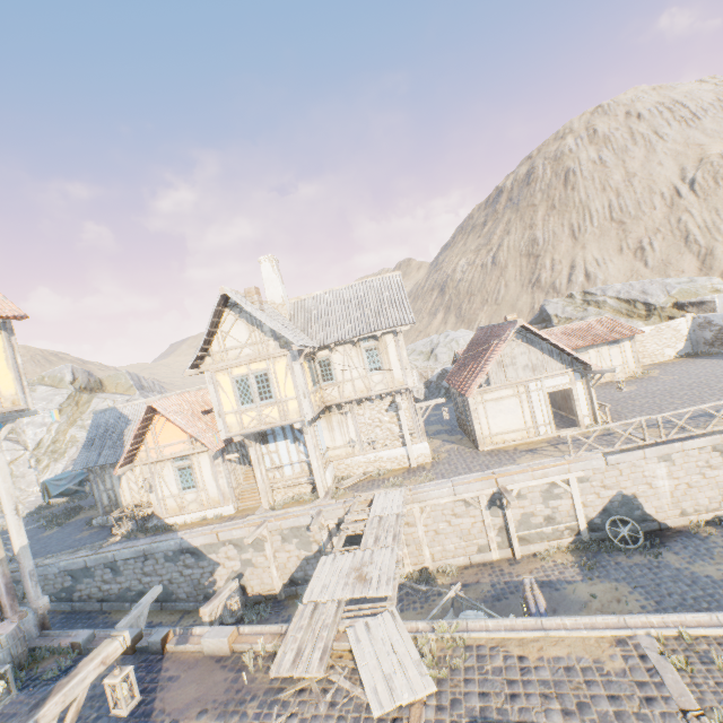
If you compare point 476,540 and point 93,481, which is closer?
point 476,540

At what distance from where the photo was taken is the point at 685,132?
64125 mm

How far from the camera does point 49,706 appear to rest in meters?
4.36

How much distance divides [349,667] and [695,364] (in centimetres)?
3046

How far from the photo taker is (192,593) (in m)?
16.1

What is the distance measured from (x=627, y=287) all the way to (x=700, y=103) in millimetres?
64457

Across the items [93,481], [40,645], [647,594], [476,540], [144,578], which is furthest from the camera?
[93,481]

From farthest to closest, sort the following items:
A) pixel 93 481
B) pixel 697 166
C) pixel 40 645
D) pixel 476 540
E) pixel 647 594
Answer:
pixel 697 166
pixel 93 481
pixel 476 540
pixel 647 594
pixel 40 645

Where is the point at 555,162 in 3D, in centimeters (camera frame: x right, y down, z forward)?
(4204, -4326, 7844)

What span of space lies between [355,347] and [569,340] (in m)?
17.9

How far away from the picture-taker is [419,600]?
533 inches

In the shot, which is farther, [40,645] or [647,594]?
[647,594]

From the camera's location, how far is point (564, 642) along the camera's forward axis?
689cm

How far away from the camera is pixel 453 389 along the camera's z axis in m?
22.3

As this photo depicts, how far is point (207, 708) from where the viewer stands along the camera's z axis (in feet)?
23.8

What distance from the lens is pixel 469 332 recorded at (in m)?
47.2

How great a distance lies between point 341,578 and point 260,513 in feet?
24.2

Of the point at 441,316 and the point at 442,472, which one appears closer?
the point at 442,472

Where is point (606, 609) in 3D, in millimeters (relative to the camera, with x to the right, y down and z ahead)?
(7622, 7728, 11266)

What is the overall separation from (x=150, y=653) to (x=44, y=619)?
5183mm

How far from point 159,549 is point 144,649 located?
293 inches

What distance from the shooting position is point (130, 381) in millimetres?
46812

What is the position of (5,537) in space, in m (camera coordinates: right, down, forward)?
(-22.60, 11.14, 22.92)
